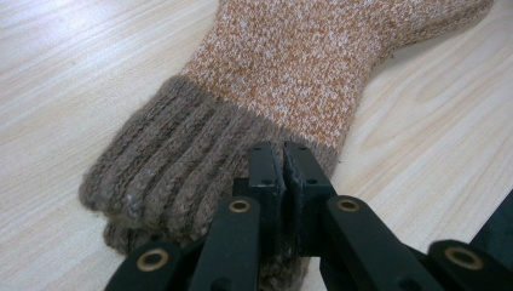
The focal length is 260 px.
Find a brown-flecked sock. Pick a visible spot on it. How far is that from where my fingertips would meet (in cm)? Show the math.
Where the fingertips would meet: pixel (279, 163), depth ≈ 11.4 cm
Brown-flecked sock: pixel (267, 84), depth ≈ 13.4 cm
Forward = object depth − fingertip depth = 13.4 − 11.4 = 2.0 cm
Right of the fingertips ≈ -0.4 cm
Down from the fingertips ≈ -3.9 cm
Distance = √(forward² + right² + down²) = √(2.0² + (-0.4)² + (-3.9)²) = 4.4 cm
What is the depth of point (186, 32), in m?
0.167
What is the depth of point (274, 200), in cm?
7.5
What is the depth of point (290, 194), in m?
0.082
